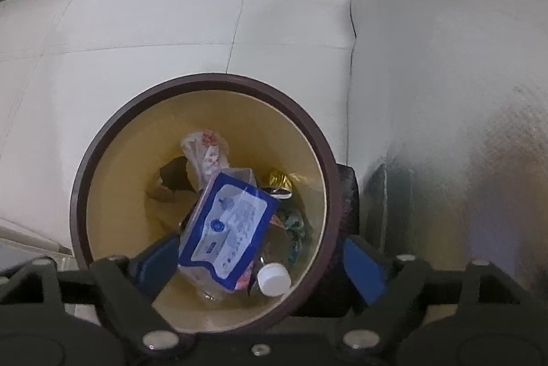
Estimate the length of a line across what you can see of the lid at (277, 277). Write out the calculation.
True size ~ 3.2 cm
Endpoints: (258, 285), (289, 274)
Apparent size = sqrt((289 - 258)**2 + (285 - 274)**2) = 33 px
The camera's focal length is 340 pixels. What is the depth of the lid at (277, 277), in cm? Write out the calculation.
Depth = focal length * true size / apparent size = 340 * 3.2 / 33 = 33.0 cm
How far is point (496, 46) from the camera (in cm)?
13.6
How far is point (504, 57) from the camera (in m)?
0.13
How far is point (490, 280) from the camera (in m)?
0.07
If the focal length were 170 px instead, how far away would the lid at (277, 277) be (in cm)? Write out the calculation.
Depth = focal length * true size / apparent size = 170 * 3.2 / 33 = 16.5 cm
